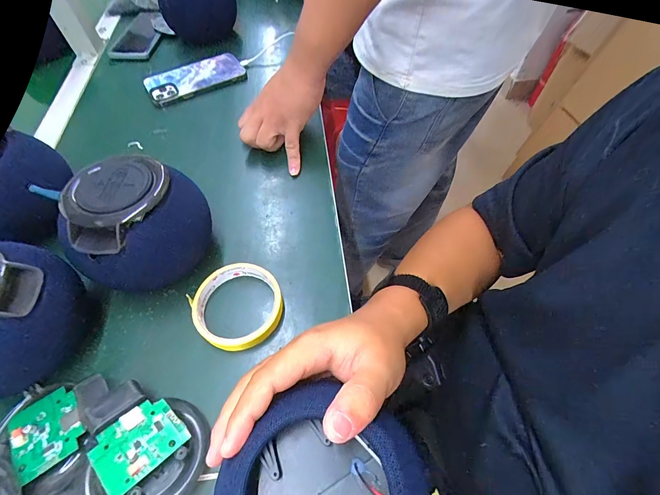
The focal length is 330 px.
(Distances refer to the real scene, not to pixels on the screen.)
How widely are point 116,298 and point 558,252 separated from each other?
0.425m

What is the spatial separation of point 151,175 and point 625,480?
0.418 metres

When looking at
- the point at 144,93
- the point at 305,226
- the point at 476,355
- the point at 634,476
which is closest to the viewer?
the point at 634,476

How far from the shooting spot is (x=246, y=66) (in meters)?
0.584

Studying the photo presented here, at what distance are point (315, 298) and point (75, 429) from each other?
0.234 meters

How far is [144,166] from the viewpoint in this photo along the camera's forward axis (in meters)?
0.310

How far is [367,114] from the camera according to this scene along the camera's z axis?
0.607 meters

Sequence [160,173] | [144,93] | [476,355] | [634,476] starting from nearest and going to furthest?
[634,476] < [160,173] < [476,355] < [144,93]

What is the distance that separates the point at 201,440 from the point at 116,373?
0.357 feet

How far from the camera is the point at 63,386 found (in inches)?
11.62

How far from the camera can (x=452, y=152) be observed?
75.8 cm

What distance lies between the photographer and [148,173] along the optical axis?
0.307 meters

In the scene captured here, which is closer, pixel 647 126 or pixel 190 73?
pixel 647 126

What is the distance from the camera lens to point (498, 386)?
30.6 cm

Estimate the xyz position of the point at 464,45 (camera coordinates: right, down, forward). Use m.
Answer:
(0.185, -0.278, 0.454)

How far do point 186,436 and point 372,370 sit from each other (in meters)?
0.168

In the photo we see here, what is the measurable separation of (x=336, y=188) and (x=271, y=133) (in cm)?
33.9

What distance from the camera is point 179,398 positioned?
30.1 centimetres

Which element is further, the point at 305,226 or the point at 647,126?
the point at 305,226

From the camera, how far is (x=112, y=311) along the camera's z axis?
343 mm

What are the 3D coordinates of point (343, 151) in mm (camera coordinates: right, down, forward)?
(27, -197, 677)

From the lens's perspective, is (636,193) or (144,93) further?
(144,93)

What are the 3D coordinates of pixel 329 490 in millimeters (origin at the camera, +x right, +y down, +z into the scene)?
(0, 150, 204)
